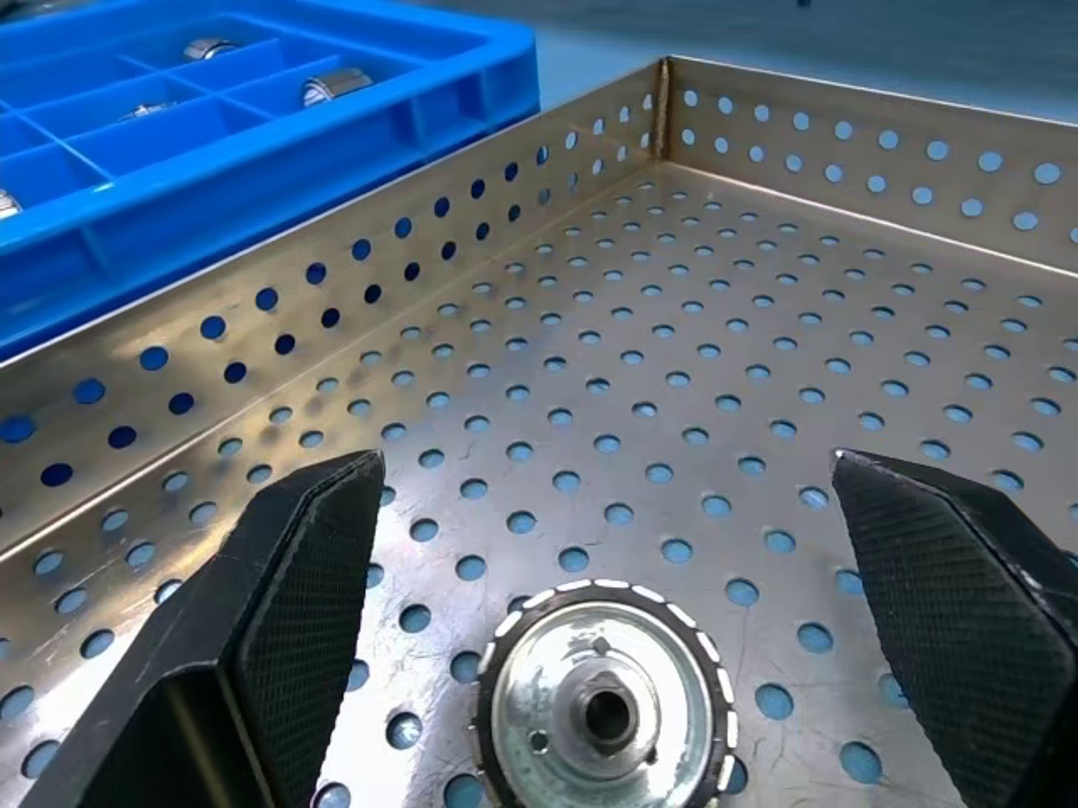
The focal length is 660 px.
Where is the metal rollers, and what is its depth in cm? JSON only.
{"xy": [603, 707], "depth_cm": 10.7}
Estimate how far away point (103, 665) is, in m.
0.13
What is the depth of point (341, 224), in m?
0.18
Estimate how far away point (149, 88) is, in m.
0.28
